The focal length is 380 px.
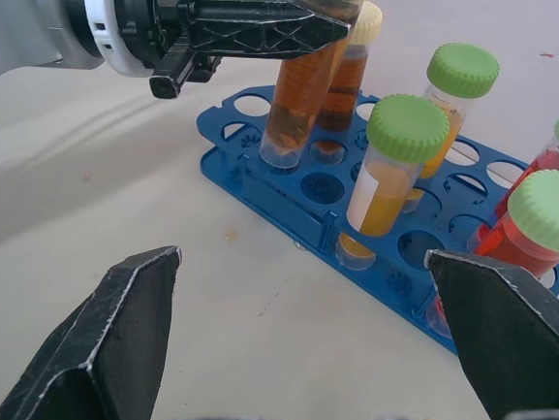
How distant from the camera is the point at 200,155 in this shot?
1.024ft

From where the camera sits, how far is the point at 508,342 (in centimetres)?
7.1

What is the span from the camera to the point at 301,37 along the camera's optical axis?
17.5cm

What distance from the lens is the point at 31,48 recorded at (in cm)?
18.9

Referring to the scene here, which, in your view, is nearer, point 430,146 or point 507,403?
point 507,403

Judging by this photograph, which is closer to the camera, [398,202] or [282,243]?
[398,202]

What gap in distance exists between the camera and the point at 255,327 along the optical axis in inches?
8.98

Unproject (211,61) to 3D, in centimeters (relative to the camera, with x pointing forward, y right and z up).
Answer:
(20.2, -3.6, 7.8)

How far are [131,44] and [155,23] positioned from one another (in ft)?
0.056

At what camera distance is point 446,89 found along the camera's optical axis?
0.659ft

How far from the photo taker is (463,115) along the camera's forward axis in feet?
0.702

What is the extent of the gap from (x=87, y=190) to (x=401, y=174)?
223 millimetres

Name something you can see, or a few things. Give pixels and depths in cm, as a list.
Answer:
- blue rack [260,165]: 25.2 cm
- cream cap [305,91]: 20.7 cm

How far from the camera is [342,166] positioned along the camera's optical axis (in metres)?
0.256

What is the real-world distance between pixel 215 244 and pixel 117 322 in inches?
7.83

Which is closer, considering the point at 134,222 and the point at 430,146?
the point at 430,146

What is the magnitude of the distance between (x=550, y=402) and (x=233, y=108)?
0.256m

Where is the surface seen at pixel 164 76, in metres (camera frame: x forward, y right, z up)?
(0.159, -0.048, 0.056)
